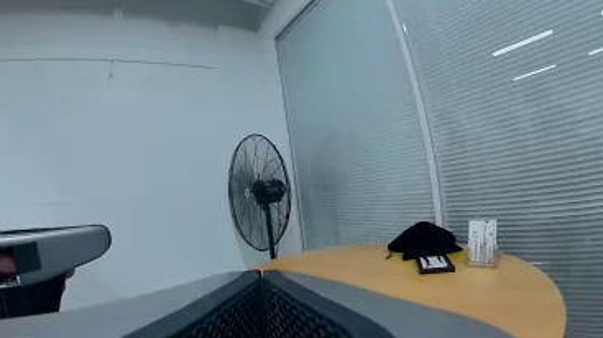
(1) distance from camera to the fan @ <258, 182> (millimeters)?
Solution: 1674 millimeters
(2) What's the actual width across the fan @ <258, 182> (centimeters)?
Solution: 43.4 centimeters
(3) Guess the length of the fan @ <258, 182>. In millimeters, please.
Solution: 822 millimeters
